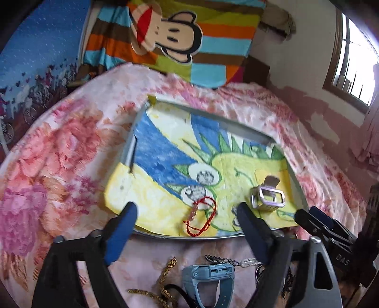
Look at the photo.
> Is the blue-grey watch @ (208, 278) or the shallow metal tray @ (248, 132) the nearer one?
blue-grey watch
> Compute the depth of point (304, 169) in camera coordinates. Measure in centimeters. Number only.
36.5
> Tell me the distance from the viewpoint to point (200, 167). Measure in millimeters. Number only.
238
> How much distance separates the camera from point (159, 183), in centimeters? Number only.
19.1
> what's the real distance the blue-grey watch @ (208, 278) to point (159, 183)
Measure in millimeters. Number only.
132
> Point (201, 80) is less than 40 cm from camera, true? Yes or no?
no
